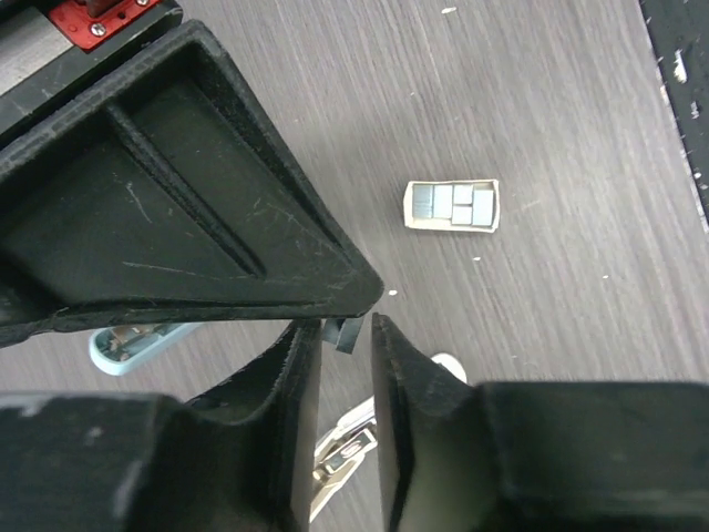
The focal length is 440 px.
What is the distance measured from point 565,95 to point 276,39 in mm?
198

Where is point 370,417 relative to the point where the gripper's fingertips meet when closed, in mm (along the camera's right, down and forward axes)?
(14, 84, 148)

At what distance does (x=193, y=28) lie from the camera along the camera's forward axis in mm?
80

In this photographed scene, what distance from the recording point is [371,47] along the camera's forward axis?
0.289 m

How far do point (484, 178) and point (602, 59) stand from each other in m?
0.093

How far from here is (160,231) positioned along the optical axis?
9.2 cm

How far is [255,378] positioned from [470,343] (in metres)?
0.233

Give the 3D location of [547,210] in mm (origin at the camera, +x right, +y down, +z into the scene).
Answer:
(120, -36, 271)

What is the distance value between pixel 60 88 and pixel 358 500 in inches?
13.57

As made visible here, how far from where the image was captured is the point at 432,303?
30.1cm

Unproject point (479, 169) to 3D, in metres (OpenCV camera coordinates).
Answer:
(0.080, -0.064, 0.280)

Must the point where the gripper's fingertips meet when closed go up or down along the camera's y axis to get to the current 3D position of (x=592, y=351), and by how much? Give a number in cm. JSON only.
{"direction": "down", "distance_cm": 3.5}

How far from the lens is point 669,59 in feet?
0.795

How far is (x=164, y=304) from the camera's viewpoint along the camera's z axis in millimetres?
93

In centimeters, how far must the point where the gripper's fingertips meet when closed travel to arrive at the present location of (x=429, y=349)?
17.0

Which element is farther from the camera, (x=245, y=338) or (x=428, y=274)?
(x=245, y=338)

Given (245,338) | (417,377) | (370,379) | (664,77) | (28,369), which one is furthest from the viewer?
(28,369)

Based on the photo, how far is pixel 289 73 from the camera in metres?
0.308

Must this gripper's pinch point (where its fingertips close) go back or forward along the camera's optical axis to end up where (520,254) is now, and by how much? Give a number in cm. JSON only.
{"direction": "forward", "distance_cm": 13.0}

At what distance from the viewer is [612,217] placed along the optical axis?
0.857 ft

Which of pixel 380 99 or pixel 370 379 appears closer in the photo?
pixel 380 99

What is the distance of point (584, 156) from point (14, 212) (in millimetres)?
277

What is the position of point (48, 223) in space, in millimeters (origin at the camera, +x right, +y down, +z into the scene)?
(-59, -9, 83)

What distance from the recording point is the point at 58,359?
0.414 meters

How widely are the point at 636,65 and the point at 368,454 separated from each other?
31.1 cm

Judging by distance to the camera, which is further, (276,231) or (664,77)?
(664,77)

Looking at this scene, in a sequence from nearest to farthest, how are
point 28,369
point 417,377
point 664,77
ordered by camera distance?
point 417,377
point 664,77
point 28,369
